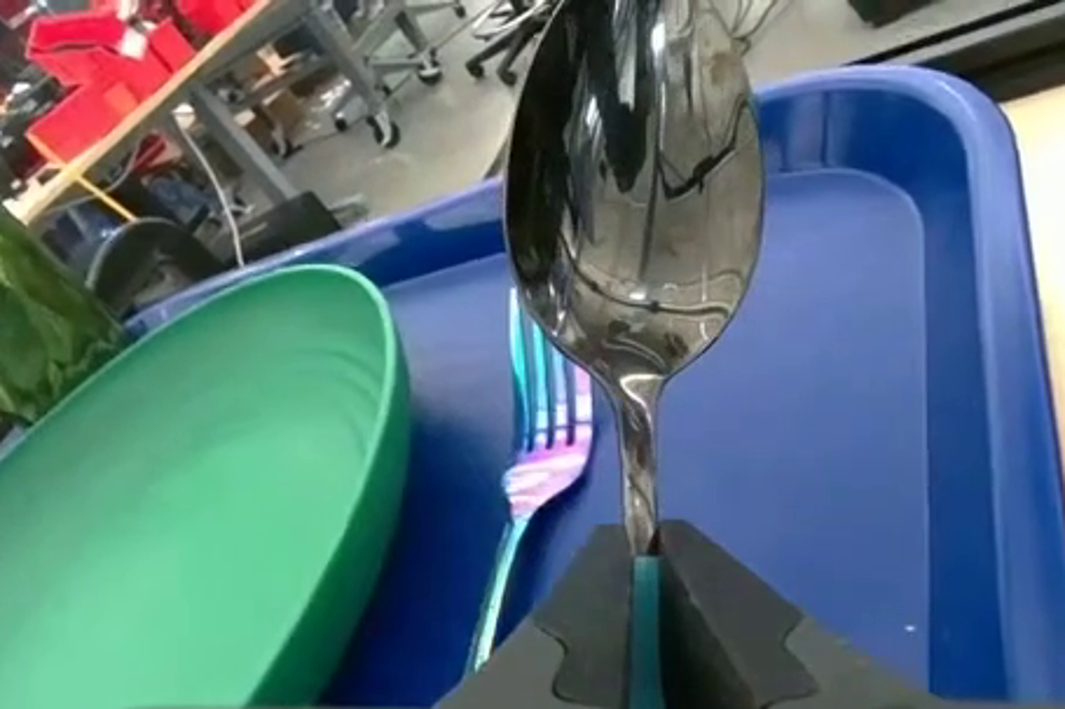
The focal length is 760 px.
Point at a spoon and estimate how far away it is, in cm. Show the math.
Pixel: (633, 162)
Edges: (518, 278), (750, 278)
Apparent span = 750 - 518 = 232 px
Physical span ≈ 3.6 cm
Distance = focal length · physical span / apparent span = 760 · 3.6 / 232 = 11.8 cm
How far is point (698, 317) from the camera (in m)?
0.117
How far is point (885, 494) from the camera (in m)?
0.145
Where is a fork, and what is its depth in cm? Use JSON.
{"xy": [555, 394], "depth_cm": 20.5}
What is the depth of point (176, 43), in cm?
224.9
